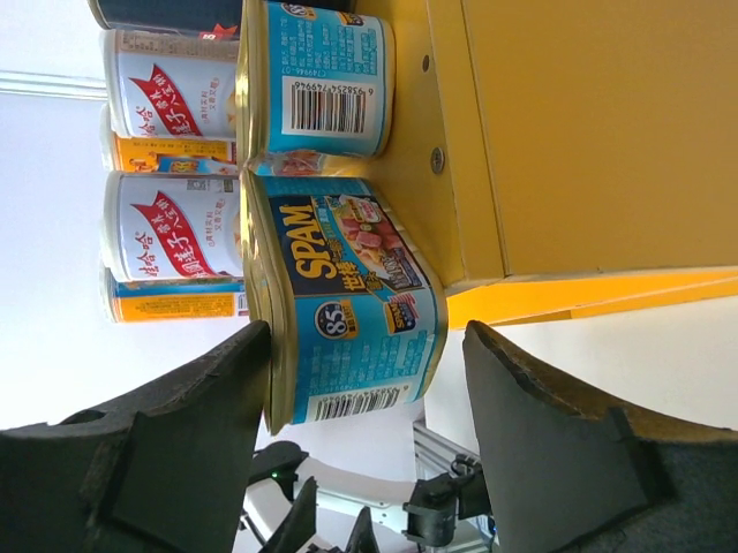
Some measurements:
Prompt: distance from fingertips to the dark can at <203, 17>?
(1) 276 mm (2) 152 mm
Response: 2

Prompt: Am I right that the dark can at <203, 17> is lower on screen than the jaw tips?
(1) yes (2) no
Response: 2

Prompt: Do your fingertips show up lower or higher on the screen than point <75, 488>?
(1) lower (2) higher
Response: 2

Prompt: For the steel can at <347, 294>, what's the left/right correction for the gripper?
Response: left: 5 mm

